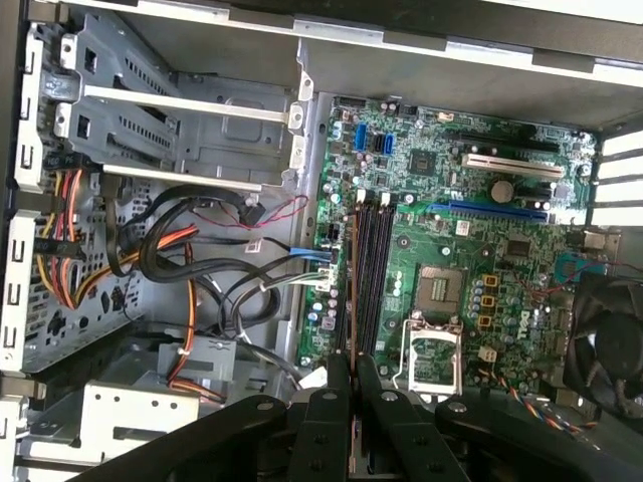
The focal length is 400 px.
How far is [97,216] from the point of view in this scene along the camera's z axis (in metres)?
0.272

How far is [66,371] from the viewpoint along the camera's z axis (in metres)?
0.230

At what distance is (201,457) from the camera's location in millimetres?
84

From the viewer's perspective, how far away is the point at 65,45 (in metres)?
0.198

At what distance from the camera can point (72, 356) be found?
0.244 meters

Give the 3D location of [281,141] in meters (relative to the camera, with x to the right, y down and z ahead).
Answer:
(-0.036, -0.094, 0.359)

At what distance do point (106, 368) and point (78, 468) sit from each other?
81 millimetres

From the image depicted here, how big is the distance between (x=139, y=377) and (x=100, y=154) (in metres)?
0.170

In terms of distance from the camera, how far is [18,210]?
0.196 meters

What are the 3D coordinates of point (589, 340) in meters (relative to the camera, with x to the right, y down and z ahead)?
(0.199, 0.071, 0.293)

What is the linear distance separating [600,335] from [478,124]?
19.4 cm

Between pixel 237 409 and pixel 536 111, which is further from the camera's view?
pixel 536 111

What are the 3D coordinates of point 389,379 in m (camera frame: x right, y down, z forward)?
(0.060, 0.120, 0.356)

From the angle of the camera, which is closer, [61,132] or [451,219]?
[61,132]

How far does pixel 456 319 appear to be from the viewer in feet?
1.179

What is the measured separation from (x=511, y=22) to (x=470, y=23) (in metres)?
0.020

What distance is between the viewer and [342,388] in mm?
124

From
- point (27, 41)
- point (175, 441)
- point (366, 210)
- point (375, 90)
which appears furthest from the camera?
point (366, 210)

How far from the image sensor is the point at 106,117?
0.234m

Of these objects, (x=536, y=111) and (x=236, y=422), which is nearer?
(x=236, y=422)

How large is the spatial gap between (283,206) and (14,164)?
0.661 ft

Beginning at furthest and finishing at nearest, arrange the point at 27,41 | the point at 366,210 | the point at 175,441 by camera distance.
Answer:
the point at 366,210 > the point at 27,41 > the point at 175,441

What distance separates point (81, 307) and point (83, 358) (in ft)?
0.118
